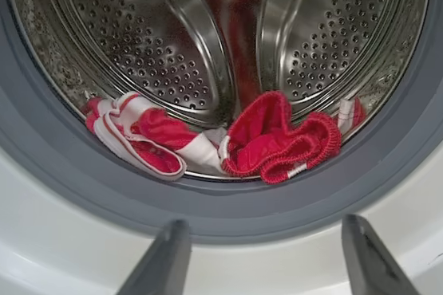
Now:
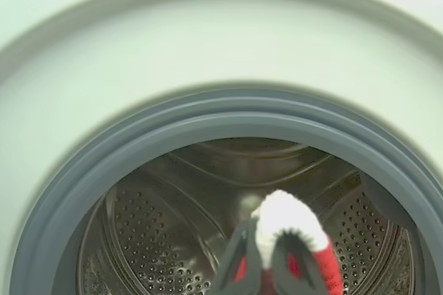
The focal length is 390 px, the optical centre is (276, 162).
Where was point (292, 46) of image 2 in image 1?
out of view
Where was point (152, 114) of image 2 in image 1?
out of view
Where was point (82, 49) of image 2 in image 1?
out of view
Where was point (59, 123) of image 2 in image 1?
out of view
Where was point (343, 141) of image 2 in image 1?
out of view
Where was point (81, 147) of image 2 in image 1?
out of view
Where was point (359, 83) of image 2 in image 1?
out of view
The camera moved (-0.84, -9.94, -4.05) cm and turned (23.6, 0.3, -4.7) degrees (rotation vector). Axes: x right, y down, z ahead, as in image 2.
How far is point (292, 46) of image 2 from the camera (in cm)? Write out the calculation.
Match in image 1: out of view, so can't triangulate
Estimated depth ≈ 22.7 cm
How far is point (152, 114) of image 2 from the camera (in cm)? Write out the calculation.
Match in image 1: out of view, so can't triangulate
Estimated depth ≈ 22.9 cm
